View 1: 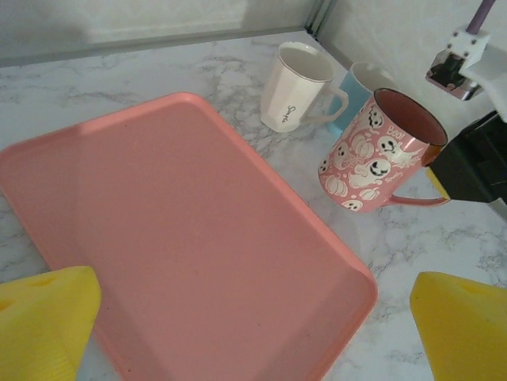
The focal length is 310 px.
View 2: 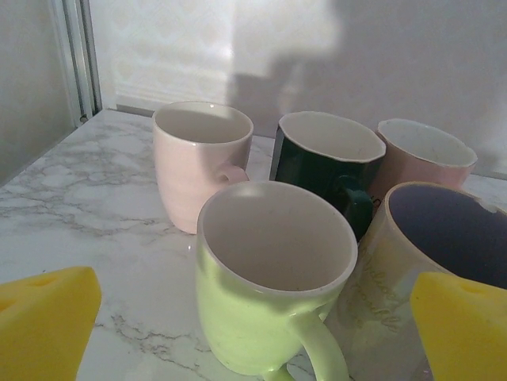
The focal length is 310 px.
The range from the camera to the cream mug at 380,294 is 166mm.
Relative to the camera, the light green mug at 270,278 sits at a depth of 224mm.
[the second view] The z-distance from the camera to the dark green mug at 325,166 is 215mm.
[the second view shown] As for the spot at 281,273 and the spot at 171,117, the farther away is the spot at 171,117.
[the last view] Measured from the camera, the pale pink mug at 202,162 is 227mm away.
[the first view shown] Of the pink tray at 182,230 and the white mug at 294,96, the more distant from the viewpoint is the white mug.
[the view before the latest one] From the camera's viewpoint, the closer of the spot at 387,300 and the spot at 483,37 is the spot at 483,37.
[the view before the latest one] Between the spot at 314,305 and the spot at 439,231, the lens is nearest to the spot at 314,305.
